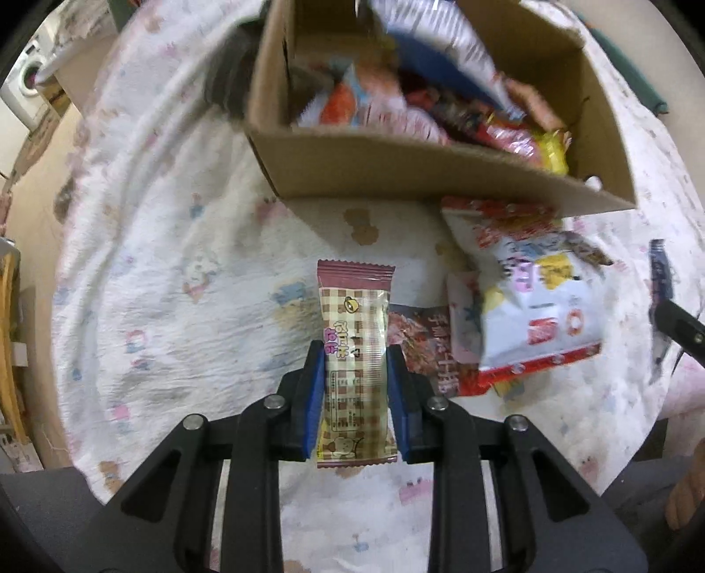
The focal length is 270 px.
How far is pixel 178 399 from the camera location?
126mm

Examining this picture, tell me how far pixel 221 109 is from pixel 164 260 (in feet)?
0.46

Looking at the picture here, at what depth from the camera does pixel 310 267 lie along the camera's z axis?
0.517 feet

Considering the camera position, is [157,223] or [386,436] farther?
[157,223]

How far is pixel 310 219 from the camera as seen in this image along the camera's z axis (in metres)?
0.17

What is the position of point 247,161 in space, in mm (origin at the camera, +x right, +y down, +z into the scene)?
(-78, -89, 172)

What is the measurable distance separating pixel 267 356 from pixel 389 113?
0.480ft

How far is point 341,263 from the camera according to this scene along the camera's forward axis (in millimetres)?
129

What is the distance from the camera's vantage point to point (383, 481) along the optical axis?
0.13 m

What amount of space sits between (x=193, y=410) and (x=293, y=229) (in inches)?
5.02

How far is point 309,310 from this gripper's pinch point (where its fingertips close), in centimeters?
3.8

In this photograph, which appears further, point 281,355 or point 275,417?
point 281,355

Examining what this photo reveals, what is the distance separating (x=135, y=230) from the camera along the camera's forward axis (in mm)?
147

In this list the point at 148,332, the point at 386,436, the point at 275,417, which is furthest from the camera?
the point at 148,332

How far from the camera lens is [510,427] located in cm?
6.2

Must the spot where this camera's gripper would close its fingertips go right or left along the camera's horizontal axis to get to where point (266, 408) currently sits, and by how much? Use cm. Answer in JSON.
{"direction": "left", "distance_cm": 2.7}

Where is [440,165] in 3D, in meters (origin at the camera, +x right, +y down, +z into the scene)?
(0.043, -0.059, 0.123)

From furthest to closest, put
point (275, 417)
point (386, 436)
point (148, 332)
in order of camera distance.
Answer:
point (148, 332), point (386, 436), point (275, 417)

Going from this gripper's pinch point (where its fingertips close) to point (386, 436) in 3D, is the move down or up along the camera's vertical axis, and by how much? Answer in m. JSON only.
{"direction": "down", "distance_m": 0.035}

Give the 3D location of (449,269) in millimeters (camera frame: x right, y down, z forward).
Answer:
(62, -9, 169)

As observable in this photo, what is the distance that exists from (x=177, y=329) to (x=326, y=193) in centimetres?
12.6

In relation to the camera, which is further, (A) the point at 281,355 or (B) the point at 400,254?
(B) the point at 400,254

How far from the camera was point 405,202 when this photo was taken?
178 millimetres

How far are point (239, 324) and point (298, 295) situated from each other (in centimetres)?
3.8

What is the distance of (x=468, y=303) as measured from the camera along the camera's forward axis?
16.0 centimetres

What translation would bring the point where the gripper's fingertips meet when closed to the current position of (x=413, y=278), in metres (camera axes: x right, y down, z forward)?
(0.037, -0.037, 0.034)

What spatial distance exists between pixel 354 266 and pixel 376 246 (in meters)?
0.04
